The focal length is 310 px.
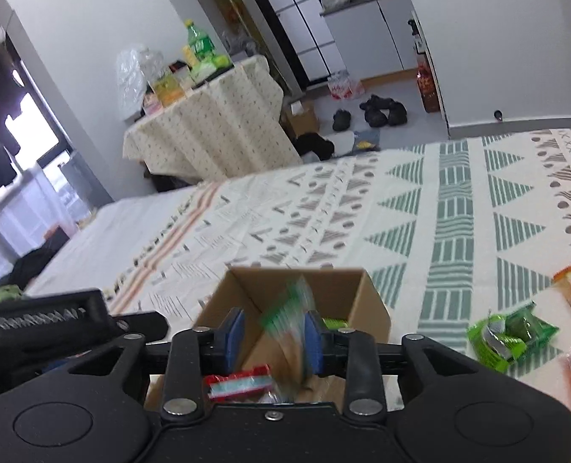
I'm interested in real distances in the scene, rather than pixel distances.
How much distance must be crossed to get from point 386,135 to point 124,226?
4.580 ft

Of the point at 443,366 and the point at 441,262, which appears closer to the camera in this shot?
the point at 443,366

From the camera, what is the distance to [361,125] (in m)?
1.874

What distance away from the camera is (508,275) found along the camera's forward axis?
0.880 feet

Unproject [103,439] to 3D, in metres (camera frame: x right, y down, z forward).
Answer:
(-0.032, 0.037, 0.039)

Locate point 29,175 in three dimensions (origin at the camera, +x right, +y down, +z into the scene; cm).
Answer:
(-222.6, -50.7, 204.6)

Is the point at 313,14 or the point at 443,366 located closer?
the point at 443,366

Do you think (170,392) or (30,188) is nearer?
(170,392)

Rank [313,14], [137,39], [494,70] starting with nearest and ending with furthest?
[494,70]
[137,39]
[313,14]

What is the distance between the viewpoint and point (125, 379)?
0.062 metres

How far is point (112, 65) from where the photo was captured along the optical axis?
146.5cm

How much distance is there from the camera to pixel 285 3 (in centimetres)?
257.4

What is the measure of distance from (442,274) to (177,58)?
1805 millimetres

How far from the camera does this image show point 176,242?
2.237ft

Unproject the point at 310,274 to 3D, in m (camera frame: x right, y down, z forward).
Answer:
(0.021, 0.037, 0.268)

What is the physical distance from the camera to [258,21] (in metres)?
2.780

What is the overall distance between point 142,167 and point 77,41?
0.891 meters

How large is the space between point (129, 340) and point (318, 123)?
2.211 meters

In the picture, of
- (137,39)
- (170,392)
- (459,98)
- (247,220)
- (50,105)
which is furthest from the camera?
(137,39)

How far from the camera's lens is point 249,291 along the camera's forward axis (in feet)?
1.078

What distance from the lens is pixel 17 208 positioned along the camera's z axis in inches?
77.15

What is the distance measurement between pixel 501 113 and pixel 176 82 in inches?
53.50

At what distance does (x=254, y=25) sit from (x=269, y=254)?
3.216 meters
